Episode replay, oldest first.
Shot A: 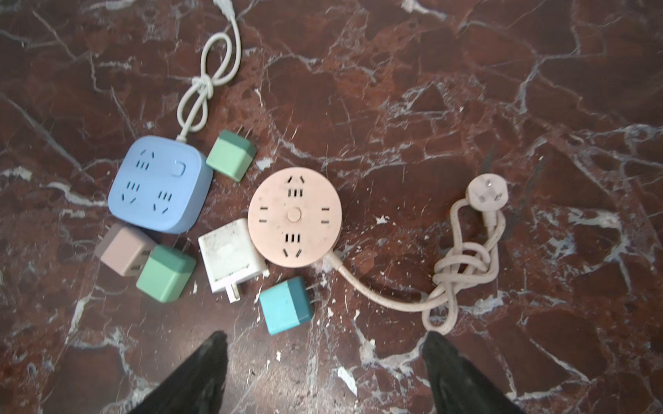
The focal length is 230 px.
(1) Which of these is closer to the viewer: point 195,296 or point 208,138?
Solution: point 195,296
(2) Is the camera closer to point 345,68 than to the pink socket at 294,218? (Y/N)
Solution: N
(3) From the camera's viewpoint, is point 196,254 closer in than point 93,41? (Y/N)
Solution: Y
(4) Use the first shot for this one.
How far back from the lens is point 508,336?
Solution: 9.2 in
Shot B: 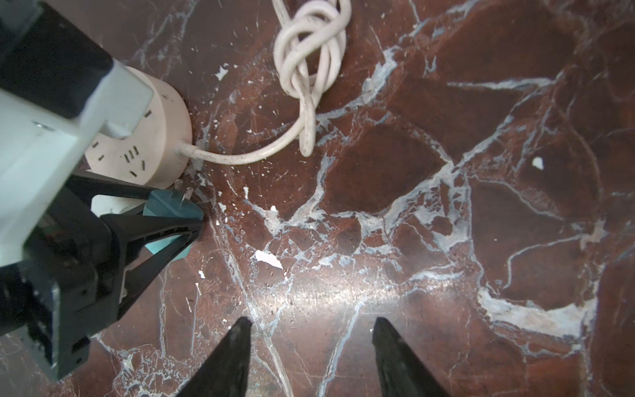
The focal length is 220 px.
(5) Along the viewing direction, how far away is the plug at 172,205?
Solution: 7.1 in
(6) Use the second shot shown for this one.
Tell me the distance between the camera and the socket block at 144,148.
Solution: 7.4 in
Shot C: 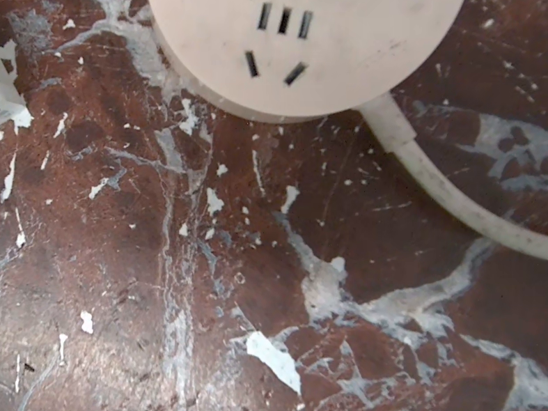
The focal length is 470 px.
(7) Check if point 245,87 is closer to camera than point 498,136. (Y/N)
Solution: Y
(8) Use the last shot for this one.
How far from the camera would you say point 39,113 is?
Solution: 6.5 in
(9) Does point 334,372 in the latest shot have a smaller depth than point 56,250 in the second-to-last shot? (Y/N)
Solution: N
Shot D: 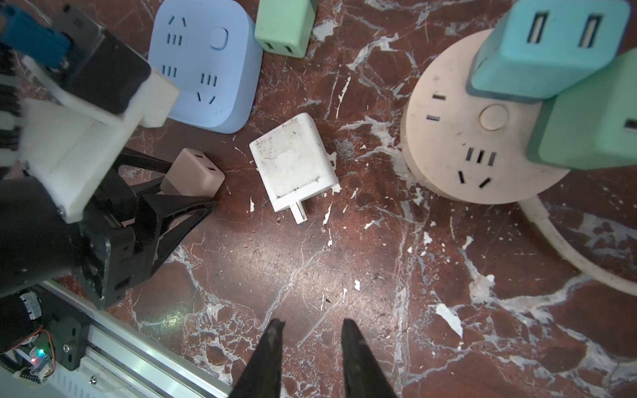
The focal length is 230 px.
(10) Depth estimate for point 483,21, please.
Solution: 6.7 in
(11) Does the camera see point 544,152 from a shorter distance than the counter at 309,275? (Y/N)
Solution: Y
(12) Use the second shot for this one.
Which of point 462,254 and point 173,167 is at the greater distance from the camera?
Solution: point 173,167
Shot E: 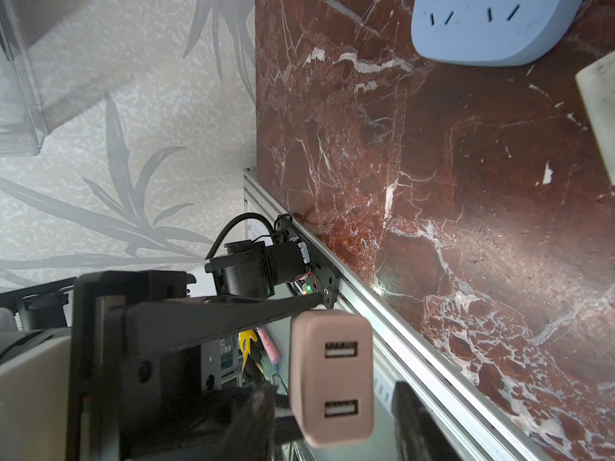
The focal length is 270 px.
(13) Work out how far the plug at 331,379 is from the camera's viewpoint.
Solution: 3.7 in
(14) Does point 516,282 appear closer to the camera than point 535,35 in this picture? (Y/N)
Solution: N
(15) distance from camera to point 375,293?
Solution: 13.3 in
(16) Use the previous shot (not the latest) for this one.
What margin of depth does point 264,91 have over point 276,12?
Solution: 1.3 in
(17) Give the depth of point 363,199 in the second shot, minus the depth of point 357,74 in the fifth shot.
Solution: -5.2 in
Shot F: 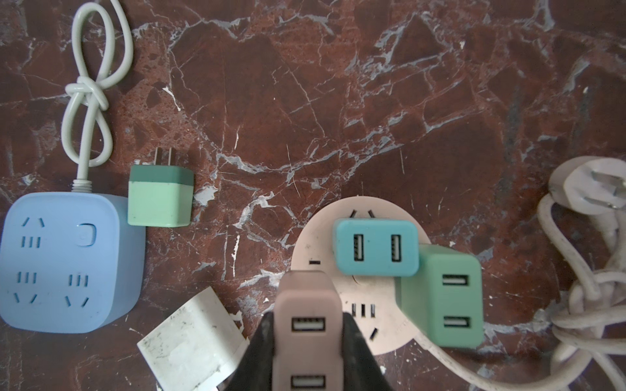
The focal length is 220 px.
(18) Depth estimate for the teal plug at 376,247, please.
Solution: 4.3 in
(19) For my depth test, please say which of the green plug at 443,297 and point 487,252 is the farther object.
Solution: point 487,252
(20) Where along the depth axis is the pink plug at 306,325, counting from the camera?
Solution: 3.2 in
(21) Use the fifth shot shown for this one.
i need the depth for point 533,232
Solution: 7.0 in
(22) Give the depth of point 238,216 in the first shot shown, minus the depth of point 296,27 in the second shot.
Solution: 5.8 in
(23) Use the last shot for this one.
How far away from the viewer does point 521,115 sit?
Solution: 7.1 in
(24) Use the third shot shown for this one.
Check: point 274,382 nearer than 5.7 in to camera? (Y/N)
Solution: N
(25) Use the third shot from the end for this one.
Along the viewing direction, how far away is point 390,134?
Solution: 7.4 in
